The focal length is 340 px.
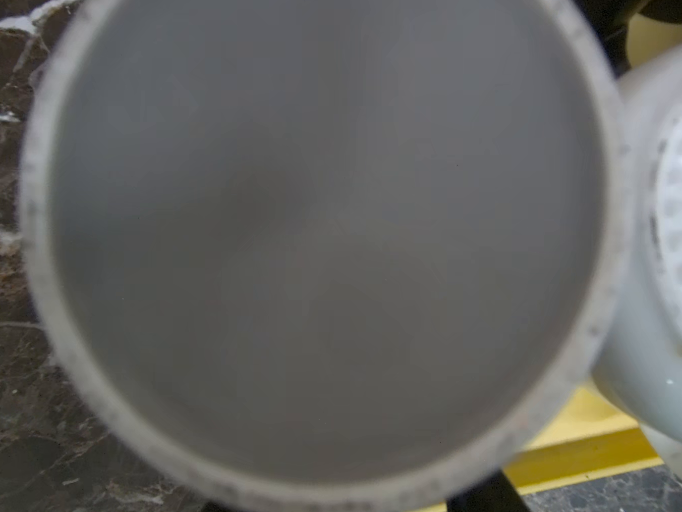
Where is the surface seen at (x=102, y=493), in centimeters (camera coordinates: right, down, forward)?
(-10.3, 9.6, 15.6)

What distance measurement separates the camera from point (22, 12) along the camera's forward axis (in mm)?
179

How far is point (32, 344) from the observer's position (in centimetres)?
16.4

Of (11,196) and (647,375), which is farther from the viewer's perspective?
(11,196)

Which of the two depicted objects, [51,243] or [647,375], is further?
[647,375]

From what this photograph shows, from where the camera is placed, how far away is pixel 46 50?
0.176 m

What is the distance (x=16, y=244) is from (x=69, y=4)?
114 mm

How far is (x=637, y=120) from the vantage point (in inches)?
2.65

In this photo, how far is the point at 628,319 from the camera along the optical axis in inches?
2.56

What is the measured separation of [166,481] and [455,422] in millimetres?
161

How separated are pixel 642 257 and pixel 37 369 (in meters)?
0.225

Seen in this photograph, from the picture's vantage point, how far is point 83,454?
15.8 centimetres

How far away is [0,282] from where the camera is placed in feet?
0.549

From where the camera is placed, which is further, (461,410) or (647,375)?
(647,375)

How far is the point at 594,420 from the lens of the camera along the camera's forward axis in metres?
0.142

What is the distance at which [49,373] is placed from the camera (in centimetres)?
16.2

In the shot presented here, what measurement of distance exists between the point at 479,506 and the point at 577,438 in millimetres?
113

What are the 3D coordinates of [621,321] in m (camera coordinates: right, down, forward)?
(0.058, 0.013, 0.066)

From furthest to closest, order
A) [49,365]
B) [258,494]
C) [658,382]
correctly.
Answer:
1. [49,365]
2. [658,382]
3. [258,494]

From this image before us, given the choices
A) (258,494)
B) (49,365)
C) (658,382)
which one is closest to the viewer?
(258,494)

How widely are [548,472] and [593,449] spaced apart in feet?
0.078

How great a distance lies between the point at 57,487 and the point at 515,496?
0.621ft

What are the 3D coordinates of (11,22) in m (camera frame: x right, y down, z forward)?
(-0.164, -0.109, 0.178)
